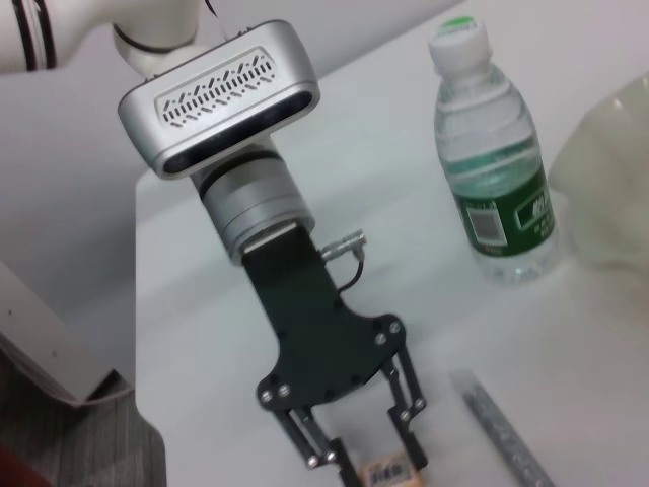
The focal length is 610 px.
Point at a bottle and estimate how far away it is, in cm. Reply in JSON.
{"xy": [492, 183], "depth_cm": 37.3}
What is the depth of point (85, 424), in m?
1.610
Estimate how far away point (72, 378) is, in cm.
161.0
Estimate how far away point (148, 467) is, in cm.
141.8
